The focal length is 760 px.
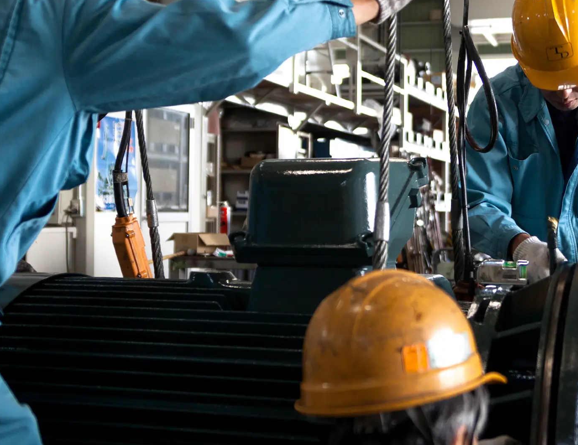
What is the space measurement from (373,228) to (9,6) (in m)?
0.79

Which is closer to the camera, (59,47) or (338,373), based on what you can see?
(338,373)

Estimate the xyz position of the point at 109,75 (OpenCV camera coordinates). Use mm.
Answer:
(-284, -233, 1221)

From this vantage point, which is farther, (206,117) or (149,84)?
(206,117)

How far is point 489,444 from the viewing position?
109 centimetres

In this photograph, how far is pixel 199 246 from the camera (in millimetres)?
5264

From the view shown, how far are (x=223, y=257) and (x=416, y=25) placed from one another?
8.16m

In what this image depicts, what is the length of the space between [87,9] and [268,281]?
0.70 meters

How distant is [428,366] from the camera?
2.91 ft

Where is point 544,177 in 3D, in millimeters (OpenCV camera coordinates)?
(814, -145, 2409)

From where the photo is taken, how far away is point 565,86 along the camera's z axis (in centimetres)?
217

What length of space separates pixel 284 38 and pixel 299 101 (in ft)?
20.4

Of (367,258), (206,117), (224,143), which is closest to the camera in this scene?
(367,258)

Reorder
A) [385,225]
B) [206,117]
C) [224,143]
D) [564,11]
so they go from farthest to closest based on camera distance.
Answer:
[224,143] → [206,117] → [564,11] → [385,225]

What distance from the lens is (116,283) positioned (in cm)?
197

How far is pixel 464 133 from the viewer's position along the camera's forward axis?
172 centimetres

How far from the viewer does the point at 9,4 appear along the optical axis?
1217 millimetres

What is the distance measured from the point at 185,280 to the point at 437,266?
0.94m

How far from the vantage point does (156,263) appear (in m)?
2.58

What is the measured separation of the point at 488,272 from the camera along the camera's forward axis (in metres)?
1.74

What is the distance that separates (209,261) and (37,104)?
3892 millimetres

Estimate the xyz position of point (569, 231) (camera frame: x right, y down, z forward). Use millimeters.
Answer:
(865, 27, 2331)
